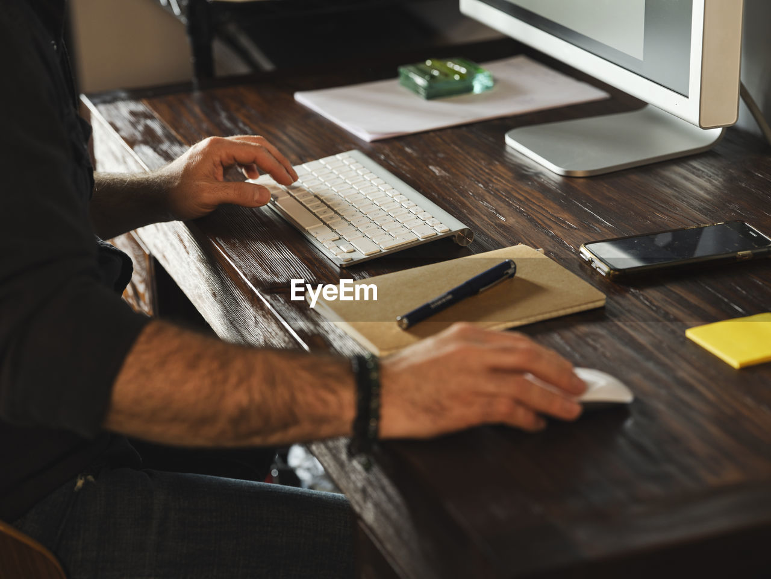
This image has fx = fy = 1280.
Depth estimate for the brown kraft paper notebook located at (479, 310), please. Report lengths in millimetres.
about 896 mm
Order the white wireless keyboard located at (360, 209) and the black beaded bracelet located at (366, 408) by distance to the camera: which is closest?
the black beaded bracelet
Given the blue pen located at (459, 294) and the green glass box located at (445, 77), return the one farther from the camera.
the green glass box
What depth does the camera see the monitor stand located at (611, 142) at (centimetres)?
about 119.2 cm
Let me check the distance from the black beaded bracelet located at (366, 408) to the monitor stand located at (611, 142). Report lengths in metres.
about 0.500 m
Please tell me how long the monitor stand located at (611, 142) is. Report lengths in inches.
about 7.8 in
